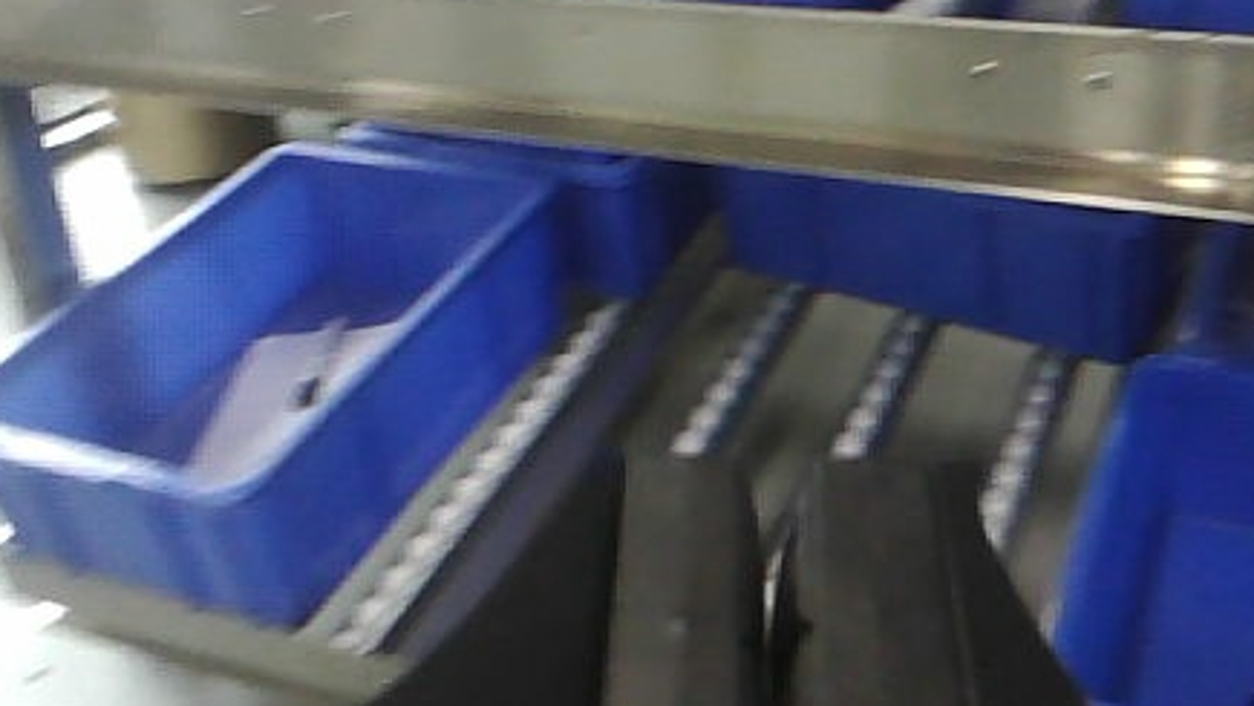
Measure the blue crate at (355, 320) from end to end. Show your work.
Actual size ≈ 53.8 cm
Edges: (63, 561), (524, 182)
Size in the image = √((524 − 63)² + (561 − 182)²) = 597 px
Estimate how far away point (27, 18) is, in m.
0.924
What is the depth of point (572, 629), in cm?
9.1
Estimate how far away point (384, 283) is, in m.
1.568
